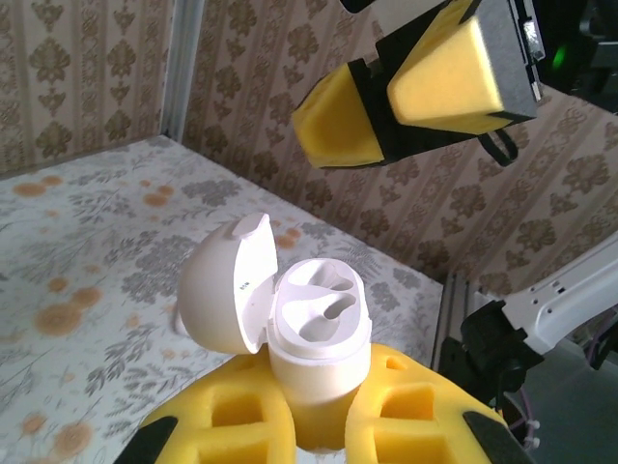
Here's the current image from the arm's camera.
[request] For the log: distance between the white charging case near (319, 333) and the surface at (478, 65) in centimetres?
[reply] 11.4
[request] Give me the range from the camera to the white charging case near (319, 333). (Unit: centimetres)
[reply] 7.2
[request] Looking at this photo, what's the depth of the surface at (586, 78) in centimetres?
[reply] 24.0
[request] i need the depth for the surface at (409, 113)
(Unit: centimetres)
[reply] 13.7
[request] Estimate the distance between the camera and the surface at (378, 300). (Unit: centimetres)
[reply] 64.9
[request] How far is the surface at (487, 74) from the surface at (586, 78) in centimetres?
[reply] 16.4
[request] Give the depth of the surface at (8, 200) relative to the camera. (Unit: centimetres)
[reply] 54.3
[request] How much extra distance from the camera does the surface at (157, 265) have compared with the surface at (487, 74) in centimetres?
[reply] 40.9
